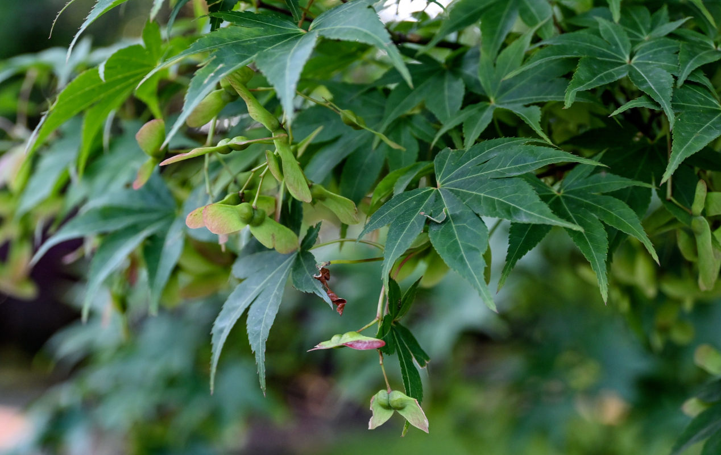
[INFO] width of the green maple leaf at [468, 202]: 6 cm
[INFO] the yellow-green seed pod at [274, 234] camera depth: 24 cm
